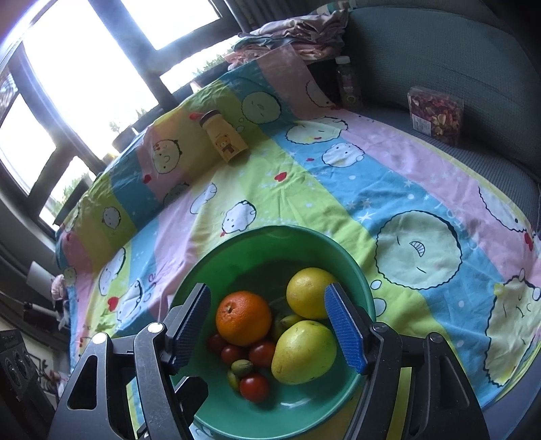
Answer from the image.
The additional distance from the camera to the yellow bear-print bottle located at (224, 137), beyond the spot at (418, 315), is 296 mm.
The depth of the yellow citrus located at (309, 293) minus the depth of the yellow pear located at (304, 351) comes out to 37 mm.
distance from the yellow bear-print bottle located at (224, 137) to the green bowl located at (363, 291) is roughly 452 mm
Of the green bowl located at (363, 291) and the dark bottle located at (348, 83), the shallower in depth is the green bowl.
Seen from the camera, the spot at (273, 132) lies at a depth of 518 mm.
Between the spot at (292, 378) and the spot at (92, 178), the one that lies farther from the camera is the spot at (92, 178).
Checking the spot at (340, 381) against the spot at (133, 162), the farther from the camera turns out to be the spot at (133, 162).
